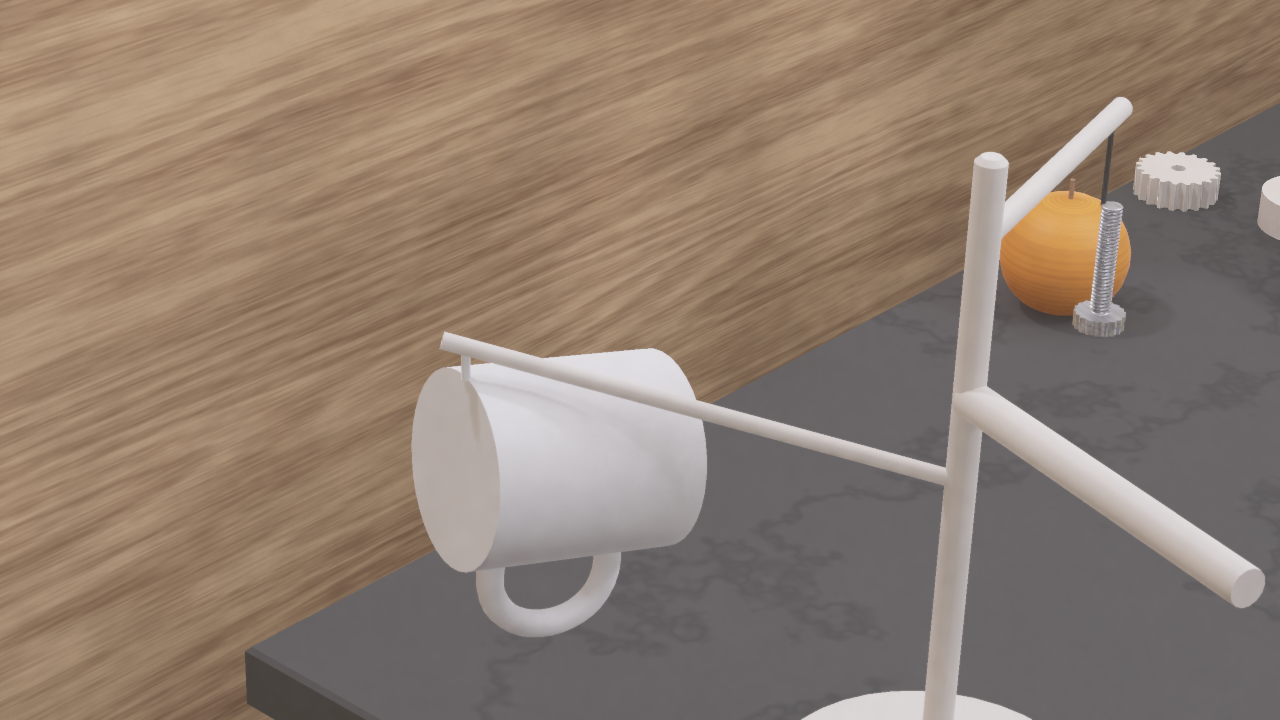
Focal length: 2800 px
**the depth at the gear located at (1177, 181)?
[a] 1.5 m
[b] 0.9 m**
[a] 1.5 m

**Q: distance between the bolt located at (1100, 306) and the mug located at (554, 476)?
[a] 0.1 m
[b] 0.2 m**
[b] 0.2 m

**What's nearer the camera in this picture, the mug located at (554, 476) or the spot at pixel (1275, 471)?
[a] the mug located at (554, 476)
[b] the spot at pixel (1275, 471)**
[a] the mug located at (554, 476)

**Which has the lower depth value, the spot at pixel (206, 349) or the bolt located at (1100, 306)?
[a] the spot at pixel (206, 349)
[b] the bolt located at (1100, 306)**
[b] the bolt located at (1100, 306)

